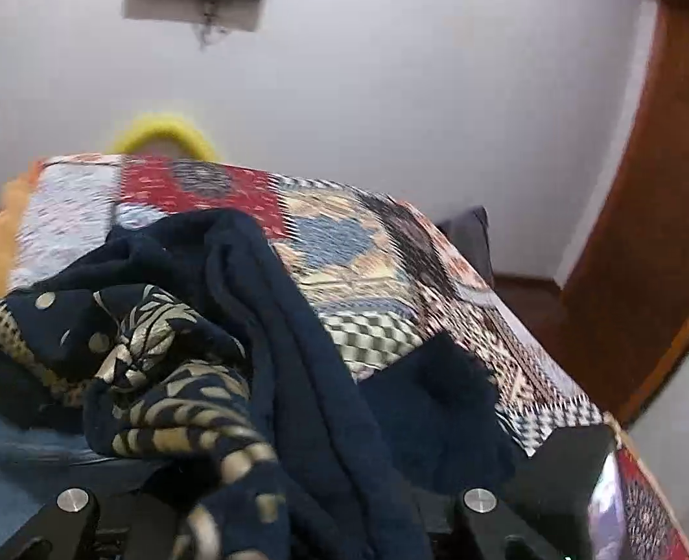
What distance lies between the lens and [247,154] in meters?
1.198

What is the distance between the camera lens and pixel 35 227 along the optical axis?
0.302 metres

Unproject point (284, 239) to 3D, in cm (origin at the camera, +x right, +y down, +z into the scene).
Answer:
(-7.7, -5.3, 51.2)

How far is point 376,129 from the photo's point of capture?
4.228ft

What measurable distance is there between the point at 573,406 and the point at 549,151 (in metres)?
1.490

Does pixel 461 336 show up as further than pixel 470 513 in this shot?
Yes

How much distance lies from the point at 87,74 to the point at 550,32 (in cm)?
167.9

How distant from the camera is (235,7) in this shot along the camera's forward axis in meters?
0.909

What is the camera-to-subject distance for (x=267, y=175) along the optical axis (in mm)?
604

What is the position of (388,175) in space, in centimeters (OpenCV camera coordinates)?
(16.7, -37.9, 141.5)

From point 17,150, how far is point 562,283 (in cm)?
264.8

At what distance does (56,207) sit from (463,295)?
0.555 meters

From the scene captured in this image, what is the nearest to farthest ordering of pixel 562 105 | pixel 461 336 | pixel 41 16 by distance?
pixel 461 336, pixel 41 16, pixel 562 105

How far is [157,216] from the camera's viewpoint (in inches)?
15.97

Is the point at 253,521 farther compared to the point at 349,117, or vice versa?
the point at 349,117

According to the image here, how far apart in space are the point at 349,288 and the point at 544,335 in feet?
4.989

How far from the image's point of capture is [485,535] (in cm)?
5.9

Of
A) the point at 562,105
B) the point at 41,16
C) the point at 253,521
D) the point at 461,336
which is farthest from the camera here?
the point at 562,105

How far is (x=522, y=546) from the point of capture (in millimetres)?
55

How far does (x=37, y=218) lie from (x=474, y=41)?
1415 millimetres

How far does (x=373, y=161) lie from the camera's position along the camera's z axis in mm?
1361

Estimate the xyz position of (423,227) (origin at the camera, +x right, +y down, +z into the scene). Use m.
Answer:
(0.137, -0.089, 0.674)

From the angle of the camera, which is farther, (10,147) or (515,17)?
(515,17)
